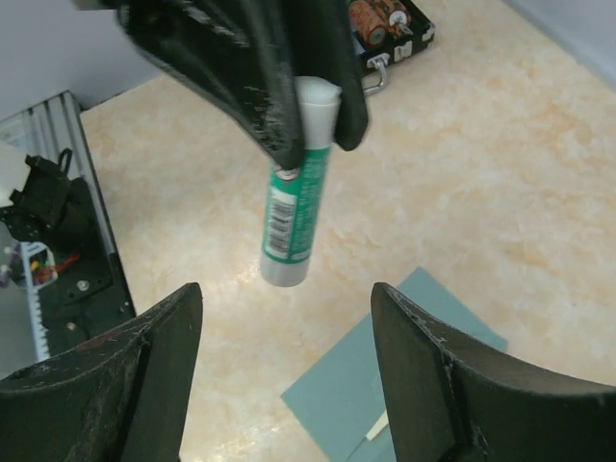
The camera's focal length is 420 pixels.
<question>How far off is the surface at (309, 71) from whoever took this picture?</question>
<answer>Approximately 13.7 cm.</answer>
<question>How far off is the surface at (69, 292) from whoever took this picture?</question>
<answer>Approximately 54.0 cm.</answer>
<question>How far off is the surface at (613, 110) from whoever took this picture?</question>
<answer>Approximately 55.9 cm.</answer>
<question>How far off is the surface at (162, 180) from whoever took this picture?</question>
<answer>Approximately 61.4 cm.</answer>
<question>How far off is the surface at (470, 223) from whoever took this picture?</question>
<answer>Approximately 51.6 cm.</answer>
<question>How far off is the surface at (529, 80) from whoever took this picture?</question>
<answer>Approximately 60.0 cm.</answer>
